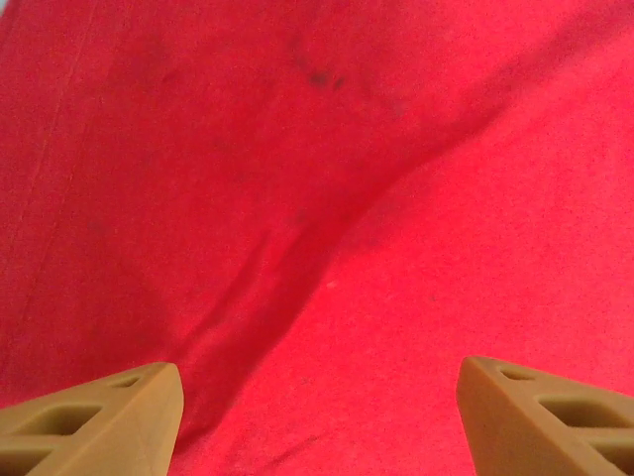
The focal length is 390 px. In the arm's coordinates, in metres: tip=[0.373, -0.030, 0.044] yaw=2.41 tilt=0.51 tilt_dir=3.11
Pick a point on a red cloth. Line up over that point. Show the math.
Red cloth: pixel (307, 202)
Where the gripper would land: (283, 339)
Offset right in the picture ≈ 0.007 m
Offset up in the picture ≈ 0.041 m
Picture right, in the arm's axes = (cos(yaw), sin(yaw)) = (cos(2.41), sin(2.41)) = (-0.744, 0.668)
Picture up, in the arm's axes = (-sin(yaw), cos(yaw)) = (-0.668, -0.744)
Move = offset right * picture right + offset up * picture up = 0.007 * (-0.744, 0.668) + 0.041 * (-0.668, -0.744) = (-0.033, -0.026) m
Target = tip + move = (0.373, -0.030) + (-0.033, -0.026) = (0.340, -0.056) m
Length of the move = sqrt((-0.033)^2 + (-0.026)^2) = 0.042 m
Lined up before moving (within 0.02 m)? 0.042 >= 0.02, so no
